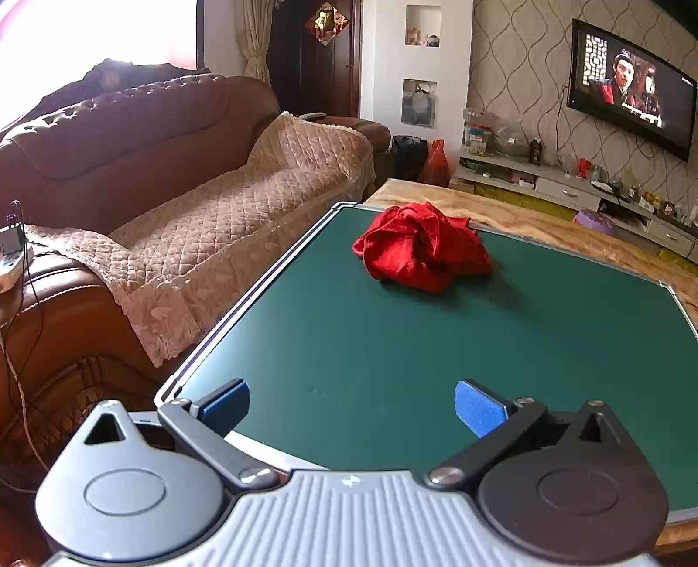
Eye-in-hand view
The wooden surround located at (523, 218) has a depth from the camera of 76 cm.
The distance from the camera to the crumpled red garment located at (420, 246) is 47 cm.
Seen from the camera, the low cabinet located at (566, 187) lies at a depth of 169 cm.
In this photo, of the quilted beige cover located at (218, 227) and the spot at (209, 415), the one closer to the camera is the spot at (209, 415).
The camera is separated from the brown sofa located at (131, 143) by 94 cm.
